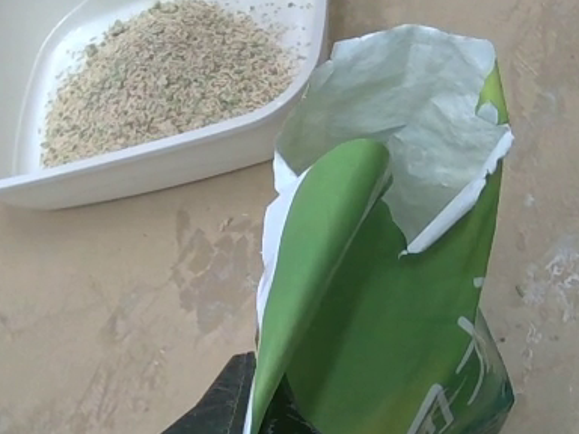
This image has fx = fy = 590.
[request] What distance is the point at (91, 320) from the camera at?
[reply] 48.0 cm
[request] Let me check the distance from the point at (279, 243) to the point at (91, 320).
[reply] 40.2 cm
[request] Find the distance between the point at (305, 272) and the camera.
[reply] 11.5 cm
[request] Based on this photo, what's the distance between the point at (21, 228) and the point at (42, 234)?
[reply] 3.0 cm
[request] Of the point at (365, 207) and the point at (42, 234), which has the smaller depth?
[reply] The point at (365, 207)
